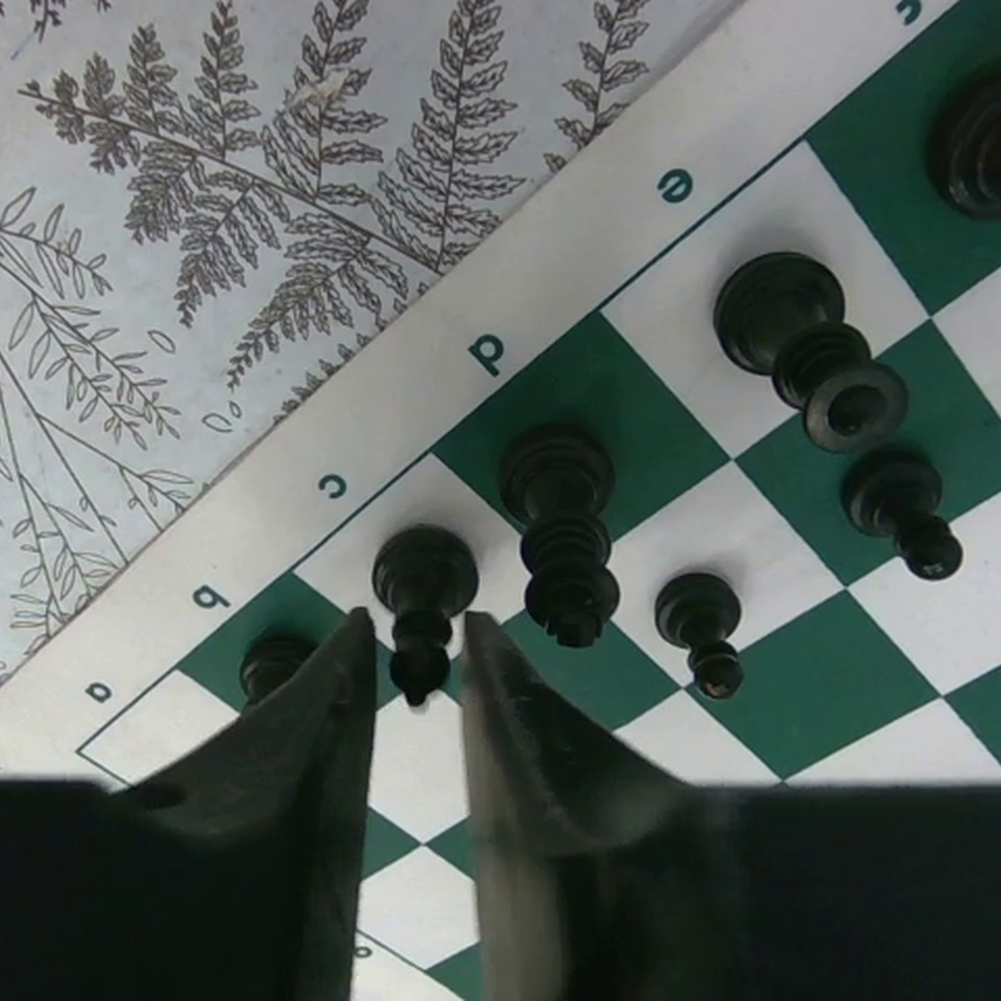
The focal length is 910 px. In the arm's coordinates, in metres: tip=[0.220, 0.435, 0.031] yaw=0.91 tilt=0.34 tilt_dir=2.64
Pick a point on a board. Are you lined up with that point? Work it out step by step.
Board: at (576, 255)
Going straight down, the gripper lands at: (425, 576)
Offset right in the image ≈ 0.023 m
Offset up in the image ≈ 0.055 m
Image right, in the arm's axes = (cos(yaw), sin(yaw)) = (cos(0.91), sin(0.91)) = (0.614, 0.790)
Image up, in the arm's axes = (-sin(yaw), cos(yaw)) = (-0.790, 0.614)
Move = offset right × image right + offset up × image up = 0.023 × (0.614, 0.790) + 0.055 × (-0.790, 0.614) = (-0.029, 0.052) m
New position = tip + move = (0.220, 0.435) + (-0.029, 0.052) = (0.191, 0.487) m
Distance to move = √((-0.029)² + 0.052²) = 0.060 m
Lined up (within 0.02 m)? 0.060 ≥ 0.02, so no
